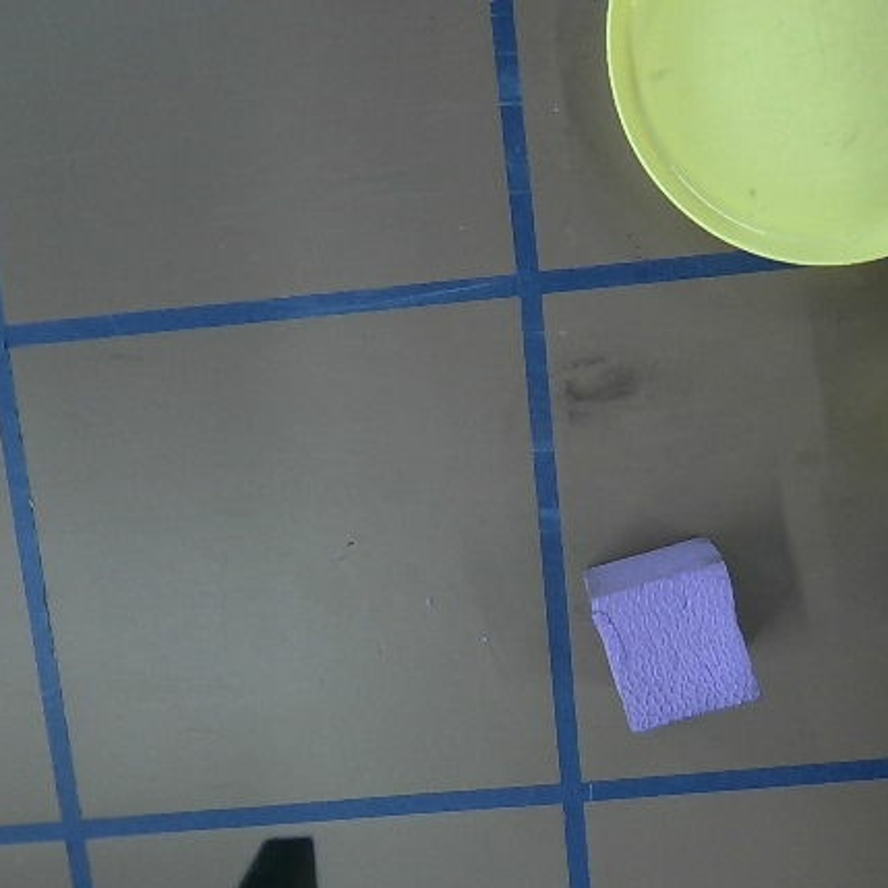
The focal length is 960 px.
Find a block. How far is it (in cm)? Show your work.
Pixel: (661, 605)
Opposite edges: (607, 652), (735, 617)
Span in pixels = √((735 - 607)² + (652 - 617)²) = 133 px
Physical span ≈ 5.2 cm
Distance = focal length × physical span / span in pixels = 960 × 5.2 / 133 = 37.5 cm
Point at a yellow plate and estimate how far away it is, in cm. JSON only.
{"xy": [826, 133], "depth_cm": 40.6}
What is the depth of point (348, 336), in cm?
42.7
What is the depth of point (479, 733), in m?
0.451
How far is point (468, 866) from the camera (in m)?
0.461
